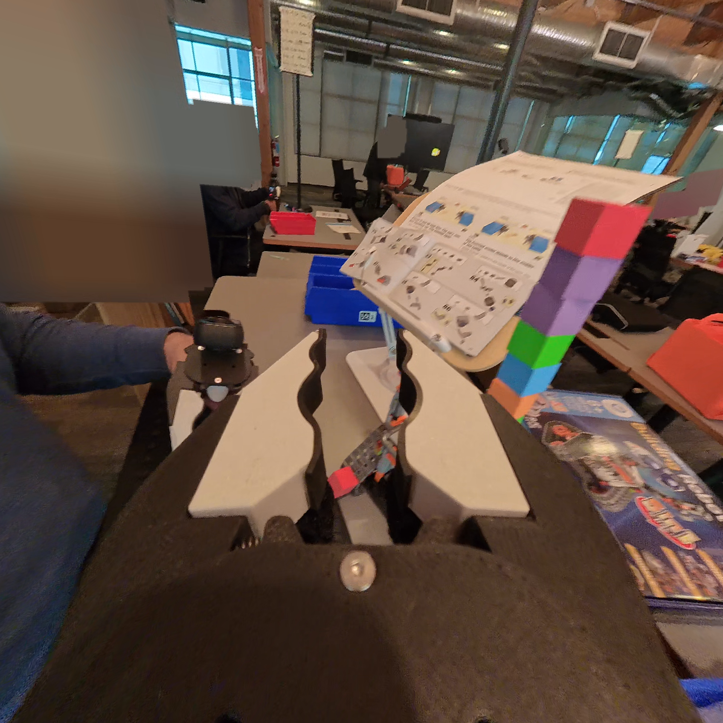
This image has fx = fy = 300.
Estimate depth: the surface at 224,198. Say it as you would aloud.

Eighty inches

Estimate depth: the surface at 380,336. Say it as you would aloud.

Twenty-nine inches

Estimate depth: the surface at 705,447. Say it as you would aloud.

Eighty-four inches

